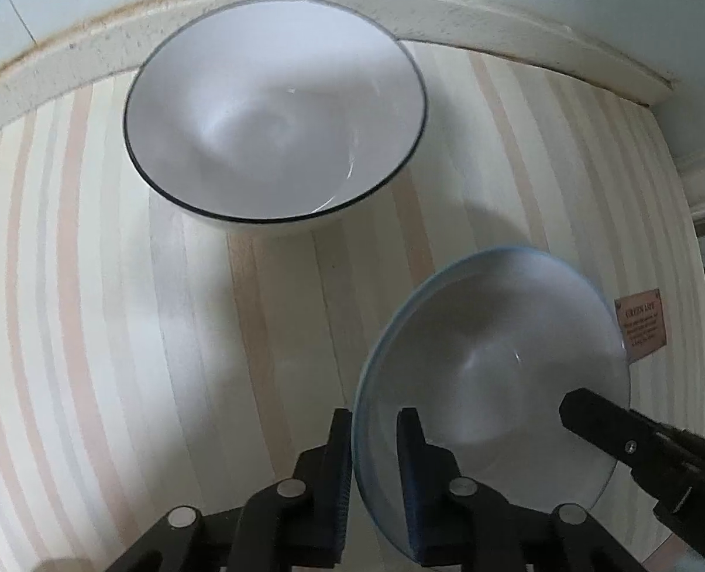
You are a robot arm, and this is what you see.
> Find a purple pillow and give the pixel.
I'd need a view that shows the purple pillow, and this one doesn't.
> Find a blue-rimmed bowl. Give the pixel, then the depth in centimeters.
(x=492, y=361), 14.6 cm
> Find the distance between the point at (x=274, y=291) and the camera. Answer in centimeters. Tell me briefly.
From the viewpoint of this photo, the point at (x=274, y=291) is 15.7 cm away.
